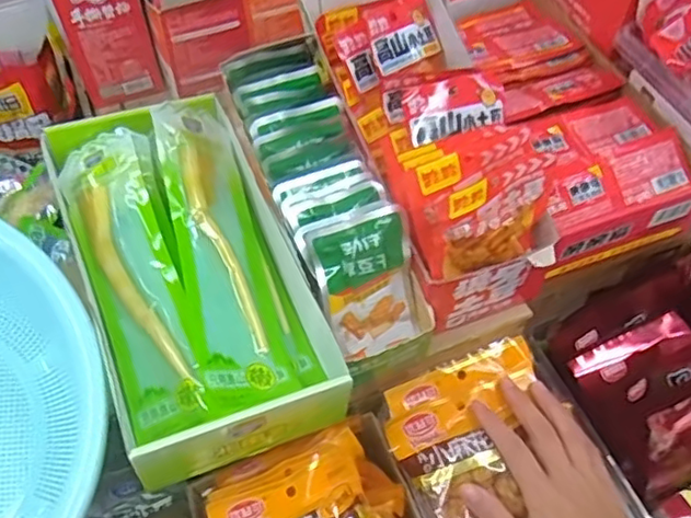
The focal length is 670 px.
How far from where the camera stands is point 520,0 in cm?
68.9

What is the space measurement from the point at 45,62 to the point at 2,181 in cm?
17.2

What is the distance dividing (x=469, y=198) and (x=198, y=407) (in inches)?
8.88

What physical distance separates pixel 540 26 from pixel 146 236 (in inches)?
16.73

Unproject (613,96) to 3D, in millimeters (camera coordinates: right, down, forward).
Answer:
(232, -139, 597)

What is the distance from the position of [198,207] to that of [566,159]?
28.8 cm

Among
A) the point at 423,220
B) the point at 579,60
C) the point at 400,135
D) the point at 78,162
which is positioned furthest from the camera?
the point at 579,60

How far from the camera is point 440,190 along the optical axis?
431 mm

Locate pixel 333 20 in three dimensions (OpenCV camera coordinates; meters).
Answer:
(-0.010, -0.193, 0.556)

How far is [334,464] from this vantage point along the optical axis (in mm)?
472

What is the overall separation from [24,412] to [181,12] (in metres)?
0.35

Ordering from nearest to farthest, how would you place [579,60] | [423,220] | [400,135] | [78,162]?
[423,220] < [400,135] < [78,162] < [579,60]

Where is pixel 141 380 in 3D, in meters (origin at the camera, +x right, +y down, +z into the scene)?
(-0.147, 0.087, 0.468)

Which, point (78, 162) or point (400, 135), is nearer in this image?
point (400, 135)

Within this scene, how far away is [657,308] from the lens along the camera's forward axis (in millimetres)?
579

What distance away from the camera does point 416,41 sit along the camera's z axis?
0.53m

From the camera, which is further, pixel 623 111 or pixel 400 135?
pixel 623 111

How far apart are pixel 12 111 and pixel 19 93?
20 mm

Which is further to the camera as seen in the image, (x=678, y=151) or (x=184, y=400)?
(x=678, y=151)

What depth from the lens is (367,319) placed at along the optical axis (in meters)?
0.48

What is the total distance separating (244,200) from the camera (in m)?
0.54

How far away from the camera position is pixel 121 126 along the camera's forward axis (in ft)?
1.81

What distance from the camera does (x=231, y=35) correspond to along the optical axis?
23.59 inches
